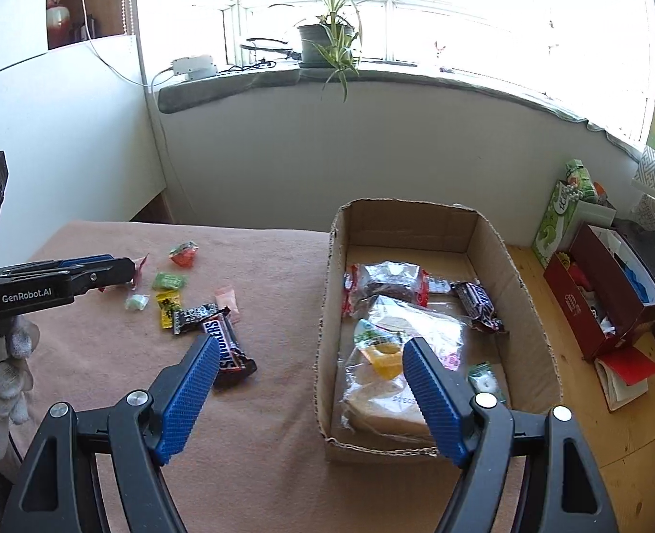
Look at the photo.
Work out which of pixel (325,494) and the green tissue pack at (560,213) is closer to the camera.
pixel (325,494)
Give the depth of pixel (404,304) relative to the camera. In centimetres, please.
approximately 23.6 cm
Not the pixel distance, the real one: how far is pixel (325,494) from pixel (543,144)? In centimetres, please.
approximately 85.5 cm
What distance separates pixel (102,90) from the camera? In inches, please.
approximately 18.5 in
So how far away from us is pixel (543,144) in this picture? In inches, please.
approximately 22.6 in
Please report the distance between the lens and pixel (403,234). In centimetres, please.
approximately 34.6 cm
